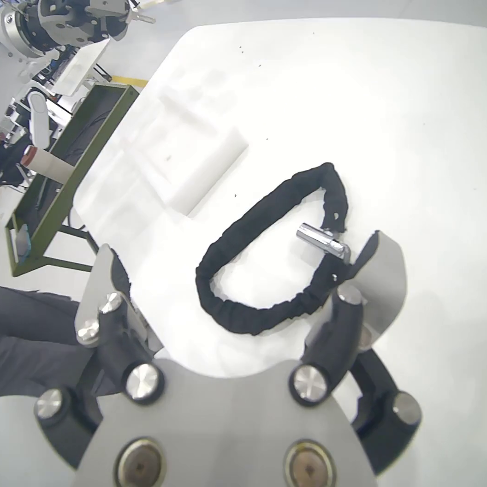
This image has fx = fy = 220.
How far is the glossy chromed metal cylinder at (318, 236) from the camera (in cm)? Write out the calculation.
Physical size: about 5.7 cm
Endpoints: (299, 225), (350, 255)
Apparent size = sqrt((350 - 299)^2 + (255 - 225)^2) = 59 px
Depth = focal length * physical size / apparent size = 220 * 5.7 / 59 = 21.3 cm
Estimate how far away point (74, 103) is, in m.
3.030
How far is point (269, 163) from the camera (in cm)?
32.5
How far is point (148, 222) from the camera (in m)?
0.414
